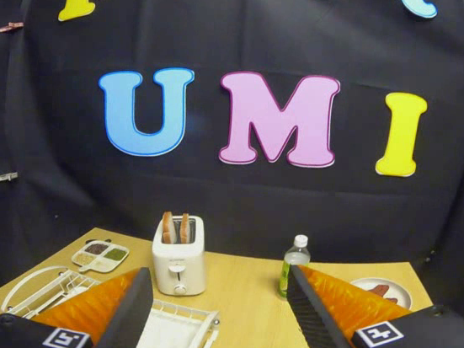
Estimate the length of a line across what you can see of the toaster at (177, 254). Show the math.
Physical size ≈ 11.3 cm
Edge pixels: (152, 255), (204, 254)
Size in the image = √((204 − 152)² + (255 − 254)²) = 52 px
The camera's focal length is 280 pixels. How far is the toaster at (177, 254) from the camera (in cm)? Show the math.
Depth = focal length × physical size / size in the image = 280 × 11.3 / 52 = 60.8 cm
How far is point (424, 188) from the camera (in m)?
0.737
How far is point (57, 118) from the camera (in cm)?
86.8
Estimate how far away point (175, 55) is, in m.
0.757
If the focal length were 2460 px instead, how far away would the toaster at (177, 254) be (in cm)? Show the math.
Depth = focal length × physical size / size in the image = 2460 × 11.3 / 52 = 534.6 cm
